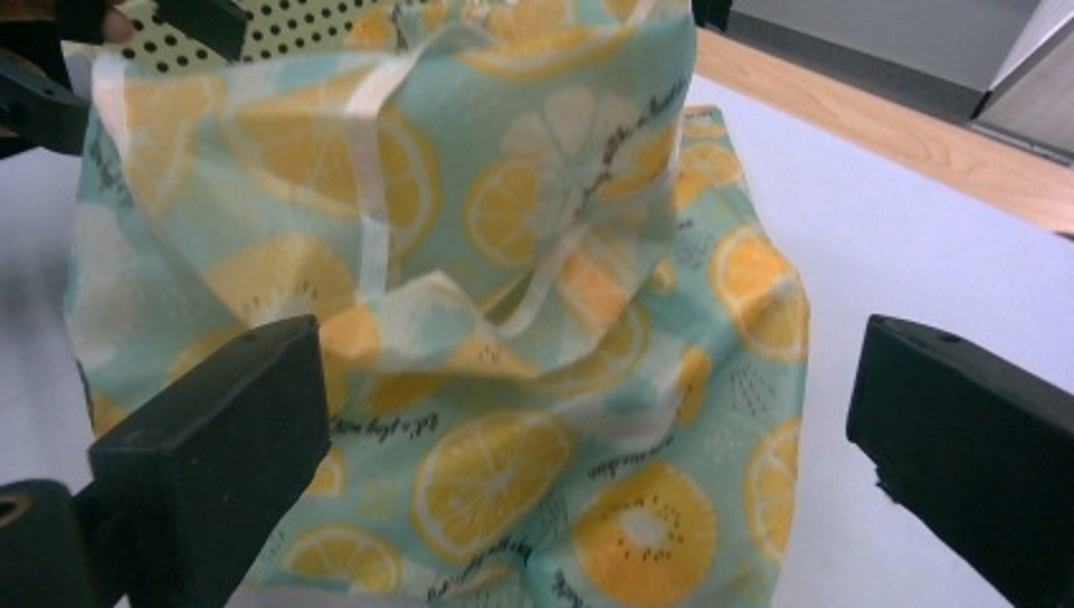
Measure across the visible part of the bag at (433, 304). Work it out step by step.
Real size ≈ 22.3 cm
Endpoints: (67, 304), (806, 304)
Size in pixels = 806 − 67 = 739 px
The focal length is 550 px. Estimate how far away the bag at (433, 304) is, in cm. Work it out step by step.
Distance from the camera = focal length × real size / size in pixels = 550 × 22.3 / 739 = 16.6 cm
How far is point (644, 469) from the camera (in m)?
0.181
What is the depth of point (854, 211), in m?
0.317
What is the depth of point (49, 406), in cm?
27.4
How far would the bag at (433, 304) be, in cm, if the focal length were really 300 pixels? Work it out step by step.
Distance from the camera = focal length × real size / size in pixels = 300 × 22.3 / 739 = 9.1 cm
